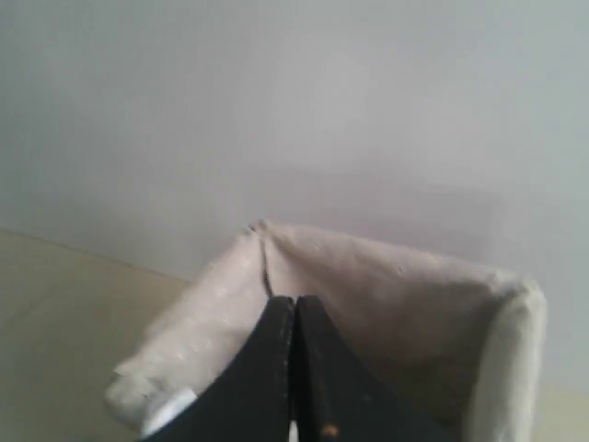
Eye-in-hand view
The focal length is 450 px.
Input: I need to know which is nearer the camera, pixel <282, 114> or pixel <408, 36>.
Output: pixel <408, 36>
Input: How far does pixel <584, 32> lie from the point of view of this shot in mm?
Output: around 357mm
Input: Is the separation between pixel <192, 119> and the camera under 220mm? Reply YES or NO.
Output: NO
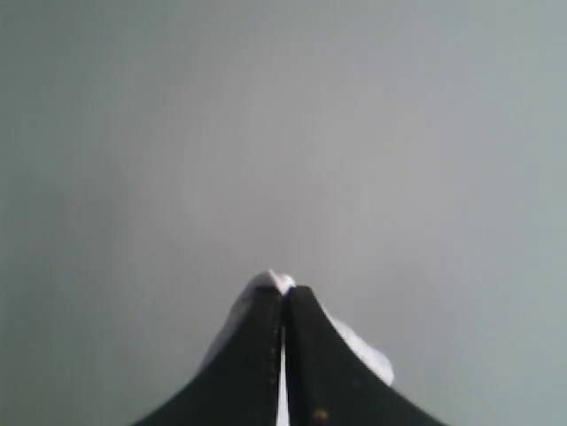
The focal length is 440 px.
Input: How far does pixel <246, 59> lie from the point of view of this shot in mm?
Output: around 488mm
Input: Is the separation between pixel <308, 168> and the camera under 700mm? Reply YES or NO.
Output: YES
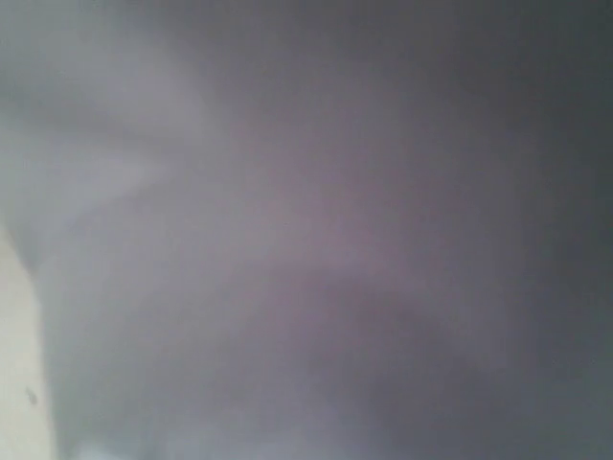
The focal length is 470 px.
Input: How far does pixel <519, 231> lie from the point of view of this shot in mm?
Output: around 260mm
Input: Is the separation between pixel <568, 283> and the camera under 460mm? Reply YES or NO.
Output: YES
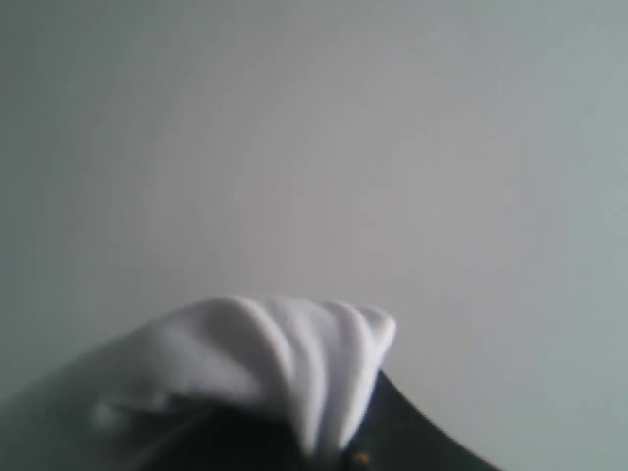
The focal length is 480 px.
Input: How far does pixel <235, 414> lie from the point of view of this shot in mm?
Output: around 75mm
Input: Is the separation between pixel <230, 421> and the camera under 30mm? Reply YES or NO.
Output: NO
